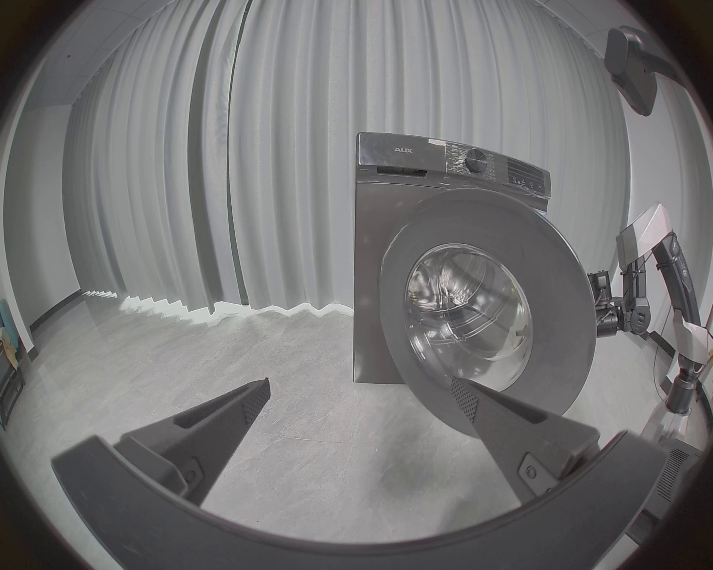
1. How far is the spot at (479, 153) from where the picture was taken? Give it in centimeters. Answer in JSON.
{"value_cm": 37.0}
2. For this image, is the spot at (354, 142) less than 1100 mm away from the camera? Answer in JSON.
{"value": true}
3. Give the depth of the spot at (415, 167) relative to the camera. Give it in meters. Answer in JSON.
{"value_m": 0.399}
